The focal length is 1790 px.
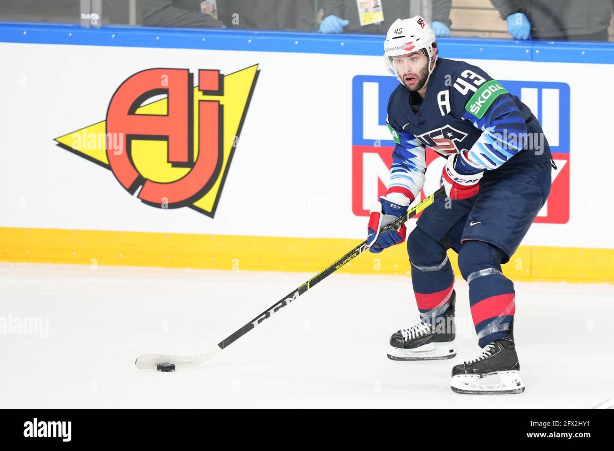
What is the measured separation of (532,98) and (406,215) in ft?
8.94

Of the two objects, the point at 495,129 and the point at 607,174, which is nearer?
the point at 495,129

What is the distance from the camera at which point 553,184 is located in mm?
9187

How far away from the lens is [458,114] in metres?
6.24

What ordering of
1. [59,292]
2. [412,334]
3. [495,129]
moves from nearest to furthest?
[495,129] < [412,334] < [59,292]

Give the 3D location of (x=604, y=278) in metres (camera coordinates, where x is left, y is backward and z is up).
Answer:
(-1.53, -9.19, -0.27)

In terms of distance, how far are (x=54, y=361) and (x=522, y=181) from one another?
1.86 meters

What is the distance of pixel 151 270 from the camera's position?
9.52m

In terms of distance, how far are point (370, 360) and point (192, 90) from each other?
119 inches

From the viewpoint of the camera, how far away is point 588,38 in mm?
9273

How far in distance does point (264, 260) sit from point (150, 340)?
2267mm

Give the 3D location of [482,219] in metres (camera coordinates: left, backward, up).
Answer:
(-0.61, -6.18, 0.02)

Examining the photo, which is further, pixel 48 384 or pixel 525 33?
pixel 525 33

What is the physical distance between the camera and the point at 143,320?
7945 millimetres

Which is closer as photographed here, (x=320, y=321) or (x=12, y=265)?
(x=320, y=321)

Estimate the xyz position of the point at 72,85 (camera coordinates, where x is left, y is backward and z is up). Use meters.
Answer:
(1.26, -9.64, 0.76)

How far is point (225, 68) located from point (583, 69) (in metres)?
1.88

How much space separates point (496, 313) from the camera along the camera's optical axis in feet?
19.5

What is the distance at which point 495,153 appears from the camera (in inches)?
237

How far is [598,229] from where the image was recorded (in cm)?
916

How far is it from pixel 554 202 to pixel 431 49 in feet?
10.0

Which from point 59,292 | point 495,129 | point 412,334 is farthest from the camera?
point 59,292

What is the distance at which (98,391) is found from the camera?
5.95 meters
